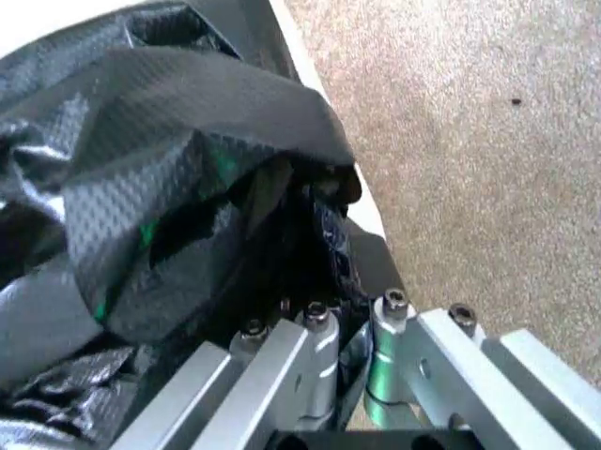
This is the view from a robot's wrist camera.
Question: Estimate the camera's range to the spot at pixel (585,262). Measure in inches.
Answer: 9.3 inches

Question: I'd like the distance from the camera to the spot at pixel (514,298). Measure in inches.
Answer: 10.1 inches

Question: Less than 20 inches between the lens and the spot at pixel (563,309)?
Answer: Yep

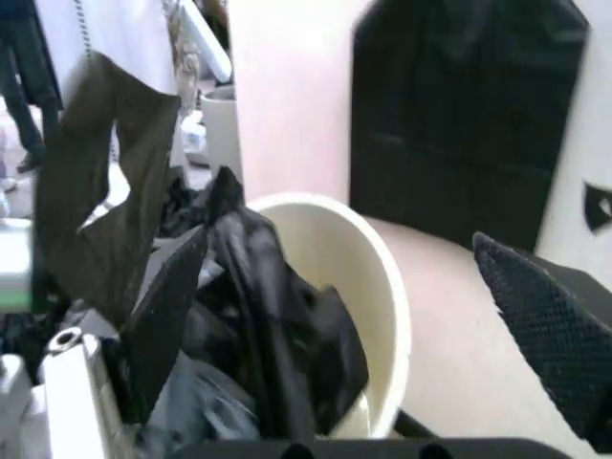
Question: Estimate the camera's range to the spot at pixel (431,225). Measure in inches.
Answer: 20.9 inches

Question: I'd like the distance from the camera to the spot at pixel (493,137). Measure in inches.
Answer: 16.3 inches

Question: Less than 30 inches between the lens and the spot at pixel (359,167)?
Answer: Yep

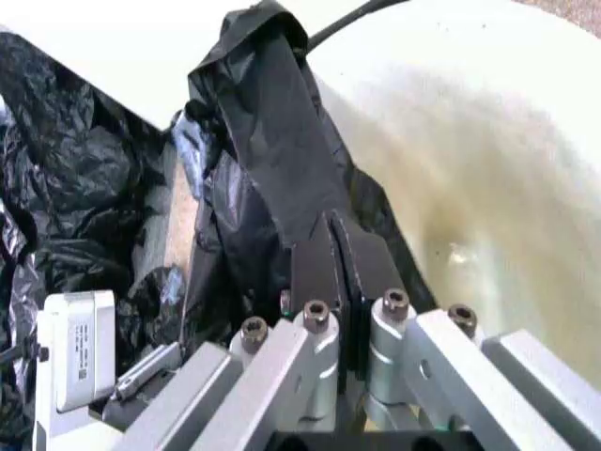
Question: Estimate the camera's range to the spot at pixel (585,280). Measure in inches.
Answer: 12.2 inches

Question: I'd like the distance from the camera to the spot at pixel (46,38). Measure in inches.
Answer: 21.8 inches

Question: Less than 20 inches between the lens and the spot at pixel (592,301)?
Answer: Yep

